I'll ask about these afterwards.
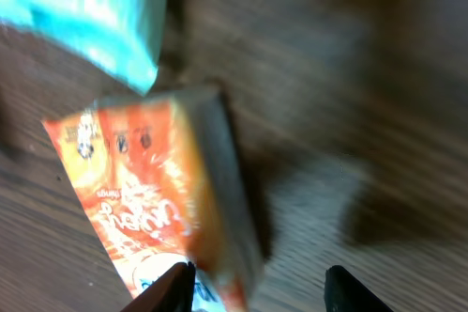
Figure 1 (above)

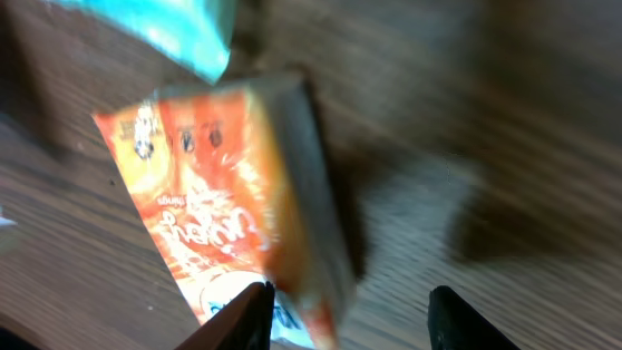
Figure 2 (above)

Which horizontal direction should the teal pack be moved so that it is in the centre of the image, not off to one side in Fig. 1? Right.
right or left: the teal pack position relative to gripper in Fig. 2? Left.
